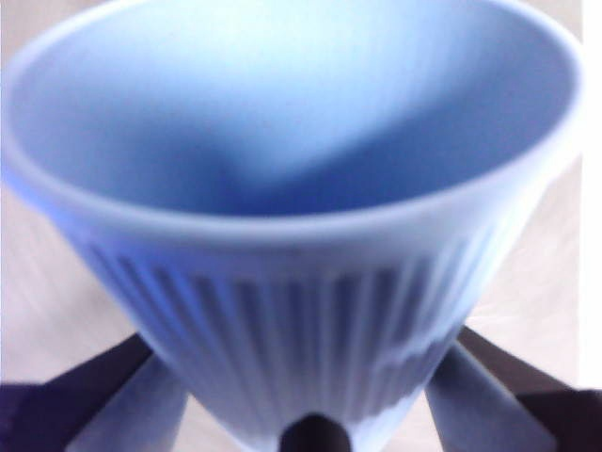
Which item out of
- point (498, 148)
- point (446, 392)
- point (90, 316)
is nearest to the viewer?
point (498, 148)

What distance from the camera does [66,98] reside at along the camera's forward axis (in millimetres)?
76

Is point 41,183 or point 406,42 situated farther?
point 406,42

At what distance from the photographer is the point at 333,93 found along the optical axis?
0.350ft

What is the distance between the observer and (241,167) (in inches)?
4.43

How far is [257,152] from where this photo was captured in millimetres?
112

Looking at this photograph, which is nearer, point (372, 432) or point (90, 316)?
point (372, 432)

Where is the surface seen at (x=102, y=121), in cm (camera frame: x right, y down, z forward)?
(-4.0, -2.0, 8.4)

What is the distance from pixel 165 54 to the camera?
0.092 meters

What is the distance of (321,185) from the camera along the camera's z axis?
0.119 metres

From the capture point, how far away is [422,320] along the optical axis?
0.064m

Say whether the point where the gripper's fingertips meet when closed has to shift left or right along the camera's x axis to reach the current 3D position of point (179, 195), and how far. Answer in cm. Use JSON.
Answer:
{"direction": "left", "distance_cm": 3.1}

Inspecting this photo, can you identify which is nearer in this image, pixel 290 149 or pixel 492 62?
pixel 492 62

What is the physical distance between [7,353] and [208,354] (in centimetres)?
15.5

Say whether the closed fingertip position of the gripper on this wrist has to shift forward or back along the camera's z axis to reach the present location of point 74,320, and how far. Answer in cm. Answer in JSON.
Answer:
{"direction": "forward", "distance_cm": 5.5}

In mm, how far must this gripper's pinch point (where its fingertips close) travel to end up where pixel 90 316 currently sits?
116

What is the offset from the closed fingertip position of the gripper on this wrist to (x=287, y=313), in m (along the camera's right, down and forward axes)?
(-0.003, -0.015, -0.080)

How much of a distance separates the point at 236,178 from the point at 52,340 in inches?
5.15

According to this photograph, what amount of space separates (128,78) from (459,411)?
0.102 m

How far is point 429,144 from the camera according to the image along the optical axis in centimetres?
10.0

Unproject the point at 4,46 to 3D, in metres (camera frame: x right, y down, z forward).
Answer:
(-0.109, -0.064, 0.151)

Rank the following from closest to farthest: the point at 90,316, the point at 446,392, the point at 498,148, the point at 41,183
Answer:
the point at 41,183
the point at 498,148
the point at 446,392
the point at 90,316

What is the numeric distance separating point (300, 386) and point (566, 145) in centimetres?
5.5

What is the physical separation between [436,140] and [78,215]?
0.075 m

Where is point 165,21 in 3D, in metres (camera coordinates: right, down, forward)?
(-0.030, -0.043, 0.090)

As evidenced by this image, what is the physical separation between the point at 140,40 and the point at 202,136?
0.024 metres

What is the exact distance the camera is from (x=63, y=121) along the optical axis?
2.94 inches
